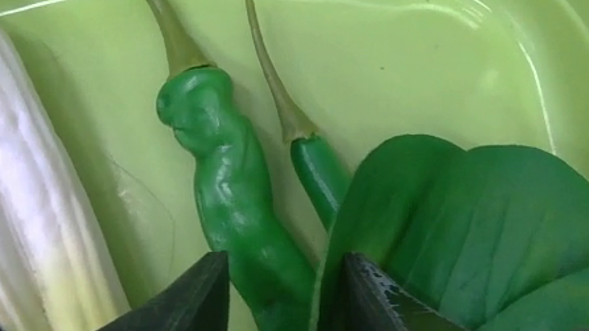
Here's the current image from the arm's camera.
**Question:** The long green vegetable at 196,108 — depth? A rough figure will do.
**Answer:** roughly 0.17 m

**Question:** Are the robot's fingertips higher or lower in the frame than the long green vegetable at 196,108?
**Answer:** lower

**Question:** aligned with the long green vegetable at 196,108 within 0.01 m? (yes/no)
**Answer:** no

